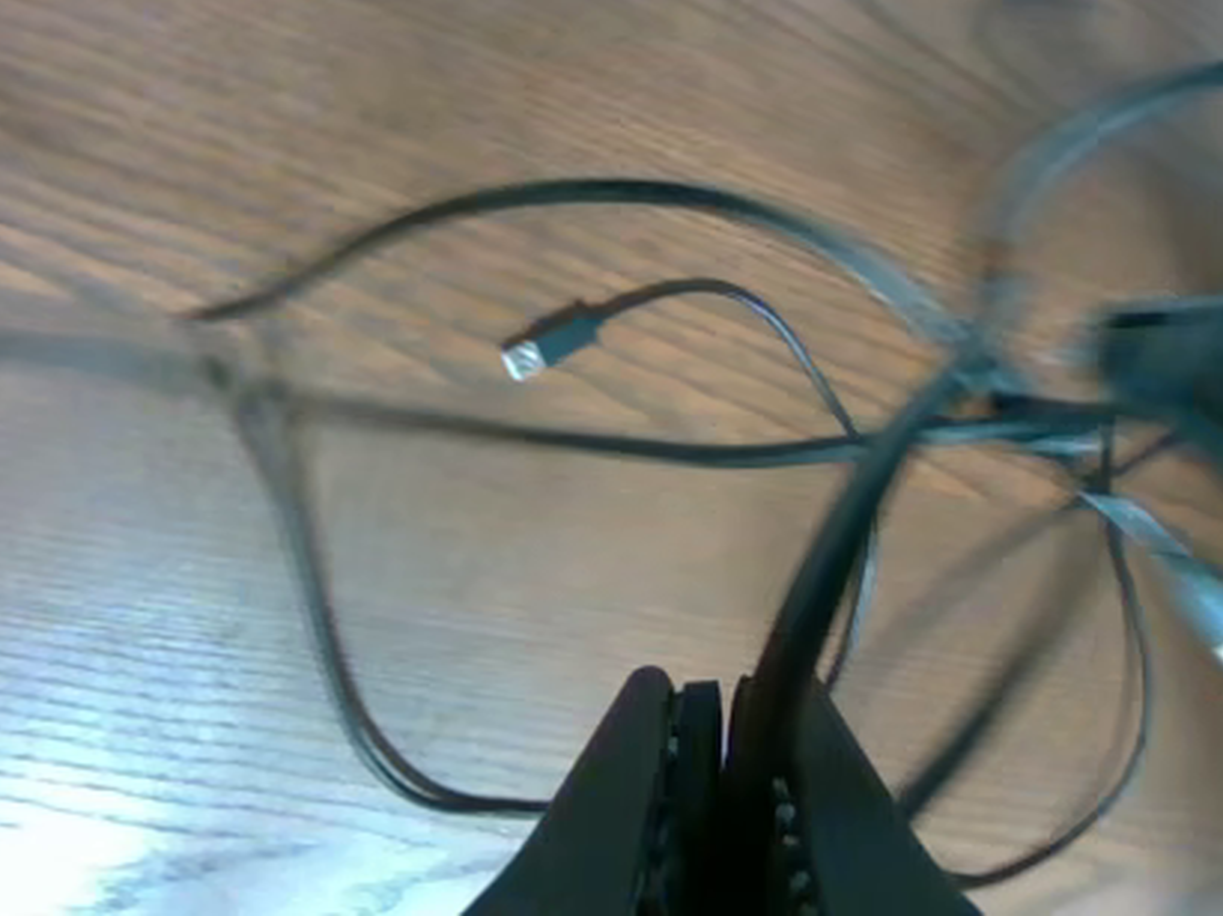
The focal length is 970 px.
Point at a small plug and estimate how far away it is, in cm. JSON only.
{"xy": [559, 332], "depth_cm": 40.9}
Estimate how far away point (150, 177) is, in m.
0.354
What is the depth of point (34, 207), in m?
0.339
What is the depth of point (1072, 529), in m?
0.518
